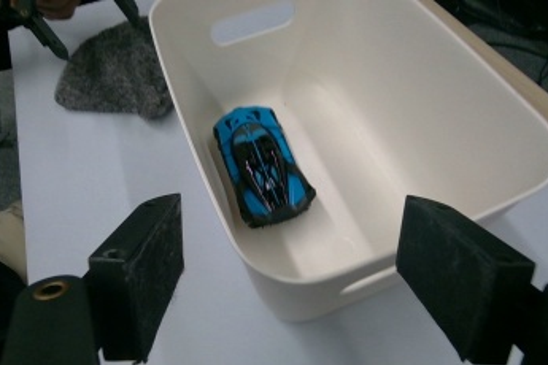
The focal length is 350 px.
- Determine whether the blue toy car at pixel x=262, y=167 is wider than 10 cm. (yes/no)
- no
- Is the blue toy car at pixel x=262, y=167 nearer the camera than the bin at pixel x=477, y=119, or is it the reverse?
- the bin
